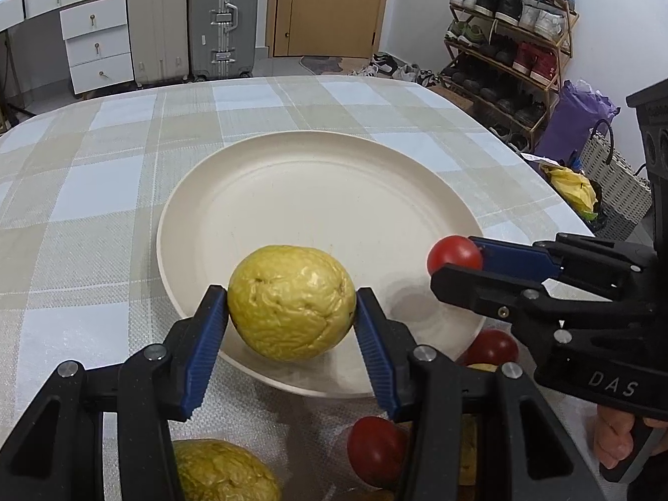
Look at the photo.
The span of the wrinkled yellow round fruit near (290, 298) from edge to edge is 0.047 m.
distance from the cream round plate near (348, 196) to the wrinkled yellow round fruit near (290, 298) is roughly 0.133 m
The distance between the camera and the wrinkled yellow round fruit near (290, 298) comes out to 0.098 m.
